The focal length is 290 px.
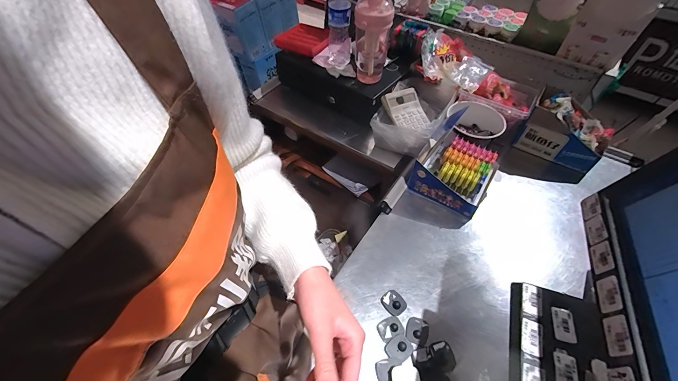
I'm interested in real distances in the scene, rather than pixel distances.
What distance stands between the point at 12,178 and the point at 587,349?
18.97 inches

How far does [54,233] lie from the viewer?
0.15 m

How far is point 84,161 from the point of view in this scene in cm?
16.0

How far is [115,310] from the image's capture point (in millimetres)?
177

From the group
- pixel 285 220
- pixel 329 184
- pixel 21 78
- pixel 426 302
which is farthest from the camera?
pixel 329 184

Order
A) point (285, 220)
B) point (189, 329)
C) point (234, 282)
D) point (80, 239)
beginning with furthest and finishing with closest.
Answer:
point (285, 220) → point (234, 282) → point (189, 329) → point (80, 239)

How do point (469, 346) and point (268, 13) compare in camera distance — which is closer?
point (469, 346)

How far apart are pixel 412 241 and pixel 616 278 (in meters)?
0.42

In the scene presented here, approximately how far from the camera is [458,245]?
67.2 centimetres

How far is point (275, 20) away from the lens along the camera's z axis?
4.329 ft

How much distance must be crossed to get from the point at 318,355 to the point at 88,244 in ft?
0.65

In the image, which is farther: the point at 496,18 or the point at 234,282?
the point at 496,18

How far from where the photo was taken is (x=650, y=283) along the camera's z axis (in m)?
0.24

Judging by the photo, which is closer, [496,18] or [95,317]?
[95,317]

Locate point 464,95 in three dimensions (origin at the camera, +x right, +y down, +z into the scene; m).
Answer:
(0.366, -0.277, 0.850)

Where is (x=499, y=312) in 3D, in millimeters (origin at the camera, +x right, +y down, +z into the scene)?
(318, 241, 576)

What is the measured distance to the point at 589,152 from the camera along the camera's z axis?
777 mm

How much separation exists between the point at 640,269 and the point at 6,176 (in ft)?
1.44

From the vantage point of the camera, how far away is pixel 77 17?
15.9 centimetres

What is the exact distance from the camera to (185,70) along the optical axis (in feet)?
0.71

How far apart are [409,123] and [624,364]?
69.3cm

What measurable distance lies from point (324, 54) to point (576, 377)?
0.96 meters

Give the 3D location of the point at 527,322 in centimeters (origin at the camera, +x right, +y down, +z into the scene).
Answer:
(21.2, 14.8, 32.8)
